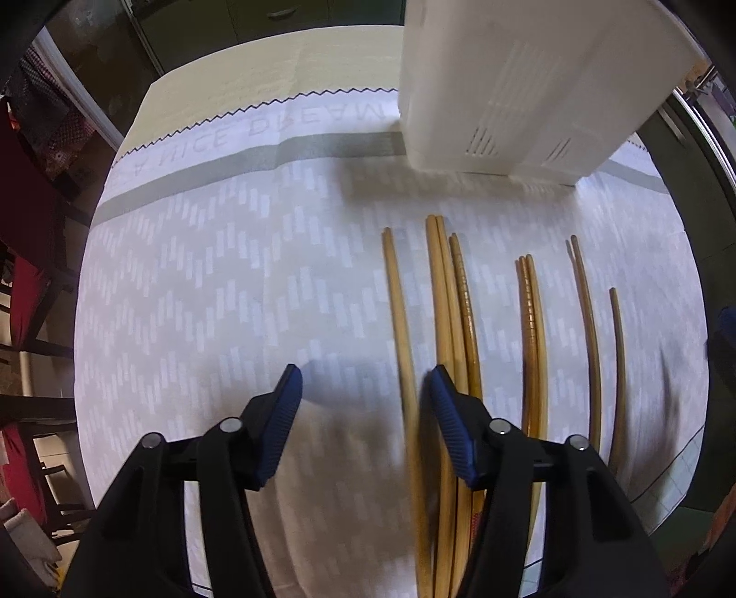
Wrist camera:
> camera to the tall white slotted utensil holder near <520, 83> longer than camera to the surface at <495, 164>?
No.
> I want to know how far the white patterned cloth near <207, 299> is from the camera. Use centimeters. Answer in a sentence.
The range from the camera to the white patterned cloth near <207, 299> is 13.4 cm.
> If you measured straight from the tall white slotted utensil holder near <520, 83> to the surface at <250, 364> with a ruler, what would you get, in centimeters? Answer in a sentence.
The straight-line distance between the tall white slotted utensil holder near <520, 83> and the surface at <250, 364> is 17.7 cm.
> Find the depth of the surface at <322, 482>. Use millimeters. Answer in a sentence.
Seen from the camera, the surface at <322, 482> lies at a depth of 114 mm.
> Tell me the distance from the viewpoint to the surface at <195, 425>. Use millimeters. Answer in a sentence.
The surface at <195, 425> has a depth from the camera of 119 mm.
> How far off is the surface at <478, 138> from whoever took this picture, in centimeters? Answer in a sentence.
The camera is separated from the surface at <478, 138> by 11.7 cm.
